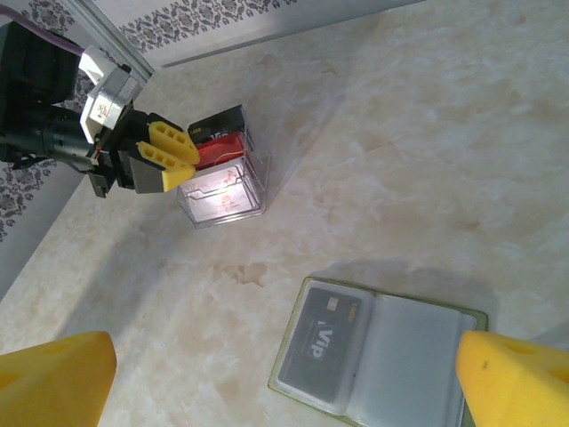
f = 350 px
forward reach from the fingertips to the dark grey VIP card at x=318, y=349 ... 14.6 cm
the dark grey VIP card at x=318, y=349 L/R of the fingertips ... right
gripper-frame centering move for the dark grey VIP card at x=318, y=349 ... right by 2.8 cm, down by 15.4 cm
